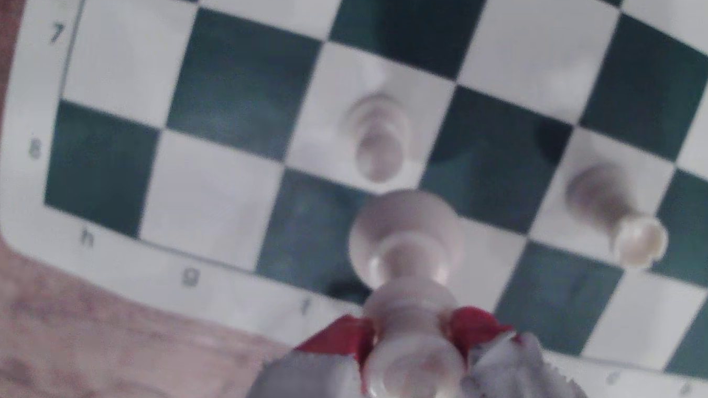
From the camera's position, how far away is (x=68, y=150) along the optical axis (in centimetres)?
17.5

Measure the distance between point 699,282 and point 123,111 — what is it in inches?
7.49

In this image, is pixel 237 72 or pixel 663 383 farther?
pixel 663 383

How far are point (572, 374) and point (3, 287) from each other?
20.0cm

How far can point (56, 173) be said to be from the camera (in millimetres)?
177

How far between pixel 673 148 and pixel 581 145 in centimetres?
3.1

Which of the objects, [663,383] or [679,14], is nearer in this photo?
[679,14]

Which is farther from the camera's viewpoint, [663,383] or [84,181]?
[663,383]

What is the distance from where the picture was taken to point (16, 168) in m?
0.18

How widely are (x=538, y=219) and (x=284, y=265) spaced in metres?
0.07

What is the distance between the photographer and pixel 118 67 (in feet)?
0.55

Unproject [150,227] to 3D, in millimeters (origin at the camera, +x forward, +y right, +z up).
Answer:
(184, -61, -8)

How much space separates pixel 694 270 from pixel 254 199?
5.62 inches

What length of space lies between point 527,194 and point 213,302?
10.0 centimetres

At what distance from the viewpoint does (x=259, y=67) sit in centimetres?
16.7

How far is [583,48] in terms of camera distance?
0.16 m

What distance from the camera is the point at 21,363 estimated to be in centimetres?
20.5

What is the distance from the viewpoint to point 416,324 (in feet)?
0.34

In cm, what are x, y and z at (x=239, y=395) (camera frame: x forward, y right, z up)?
(20.6, -3.9, -6.6)

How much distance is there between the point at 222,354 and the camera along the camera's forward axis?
20.0 cm

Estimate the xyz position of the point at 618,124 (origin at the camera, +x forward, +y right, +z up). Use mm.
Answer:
(172, 75, 22)
